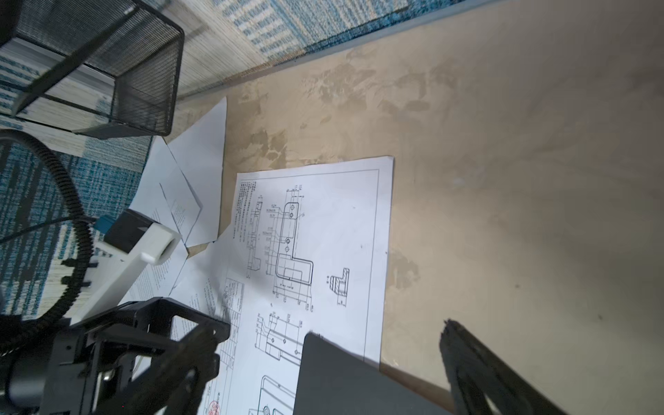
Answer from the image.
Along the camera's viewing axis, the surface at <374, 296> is 7 inches out.
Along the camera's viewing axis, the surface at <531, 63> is 6 inches out.
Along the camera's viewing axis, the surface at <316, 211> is 9 inches out.
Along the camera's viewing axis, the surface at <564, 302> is 5 inches out.
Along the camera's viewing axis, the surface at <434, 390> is 6 inches out.
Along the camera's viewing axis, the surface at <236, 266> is 11 inches out.
